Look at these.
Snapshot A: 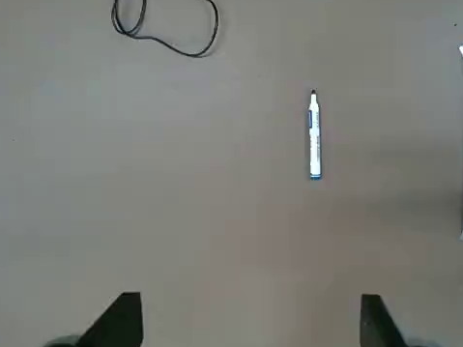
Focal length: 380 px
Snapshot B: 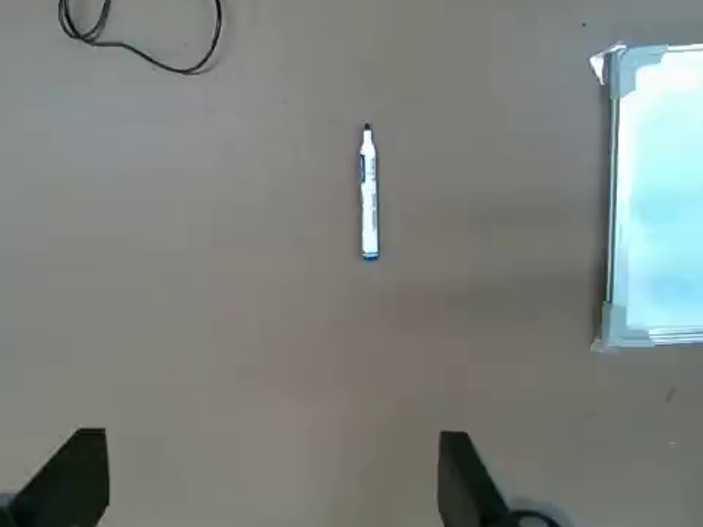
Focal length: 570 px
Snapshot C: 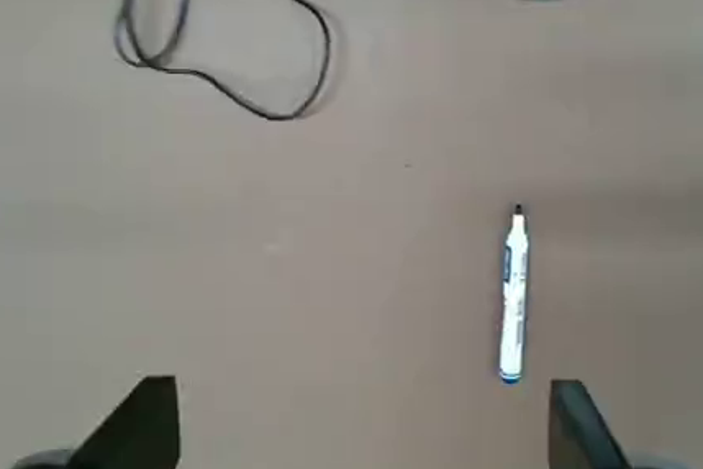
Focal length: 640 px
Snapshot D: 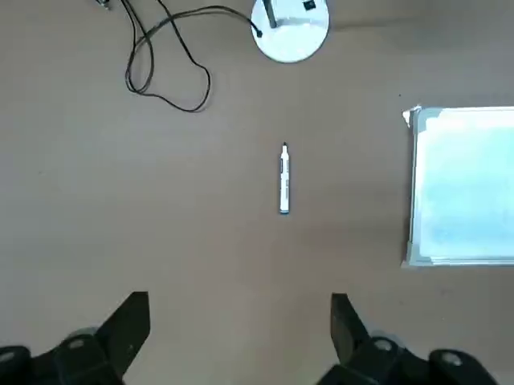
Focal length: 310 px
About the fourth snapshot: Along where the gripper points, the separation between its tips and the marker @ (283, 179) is 445mm.
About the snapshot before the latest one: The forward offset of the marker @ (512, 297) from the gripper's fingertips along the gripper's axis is 309mm.
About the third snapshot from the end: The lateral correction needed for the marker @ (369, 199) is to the right.
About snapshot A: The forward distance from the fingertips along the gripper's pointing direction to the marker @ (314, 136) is 433mm.
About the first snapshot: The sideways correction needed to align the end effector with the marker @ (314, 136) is 64mm right.
